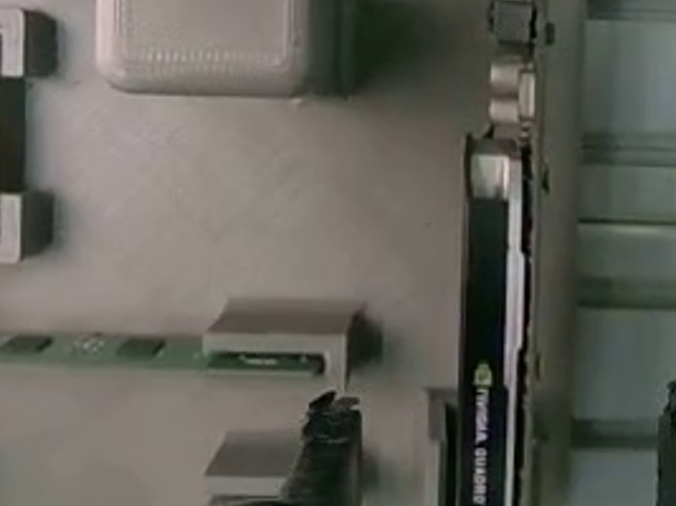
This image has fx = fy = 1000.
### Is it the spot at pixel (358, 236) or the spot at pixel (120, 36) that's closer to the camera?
spot at pixel (120, 36)

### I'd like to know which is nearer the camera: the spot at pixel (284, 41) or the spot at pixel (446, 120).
spot at pixel (284, 41)

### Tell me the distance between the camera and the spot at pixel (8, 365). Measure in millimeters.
258

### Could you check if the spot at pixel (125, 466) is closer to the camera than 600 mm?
Yes.

